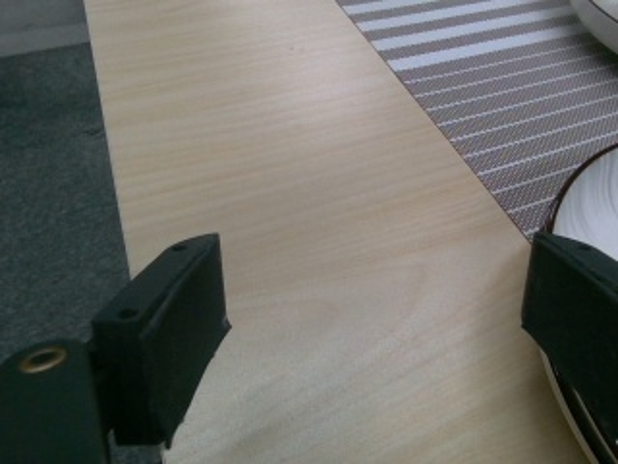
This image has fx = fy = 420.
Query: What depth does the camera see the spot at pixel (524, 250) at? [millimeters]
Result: 183 mm.
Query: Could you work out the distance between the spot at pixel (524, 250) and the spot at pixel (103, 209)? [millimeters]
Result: 1007 mm.
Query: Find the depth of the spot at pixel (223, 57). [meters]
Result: 0.258 m.
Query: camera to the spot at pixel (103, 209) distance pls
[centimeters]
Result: 100.7 cm.
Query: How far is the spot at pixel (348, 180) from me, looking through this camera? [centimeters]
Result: 20.4 cm.
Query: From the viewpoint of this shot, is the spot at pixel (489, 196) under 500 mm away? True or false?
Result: True.
